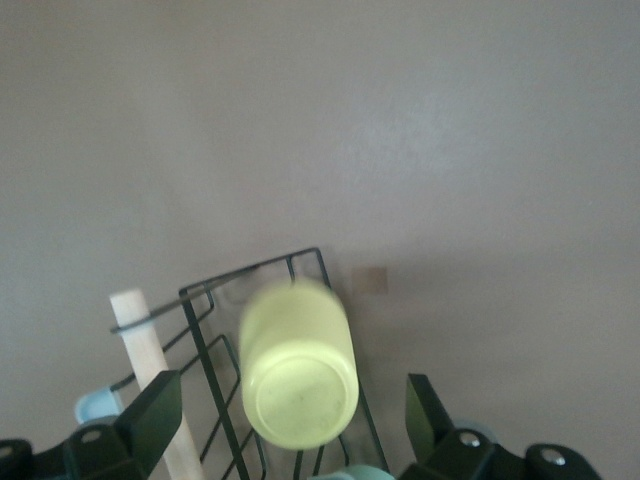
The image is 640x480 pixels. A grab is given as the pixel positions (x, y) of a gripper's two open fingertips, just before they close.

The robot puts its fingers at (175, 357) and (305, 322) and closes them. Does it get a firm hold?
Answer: No

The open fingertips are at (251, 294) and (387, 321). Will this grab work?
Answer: No

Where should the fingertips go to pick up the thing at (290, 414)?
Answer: [[239, 389], [361, 324]]

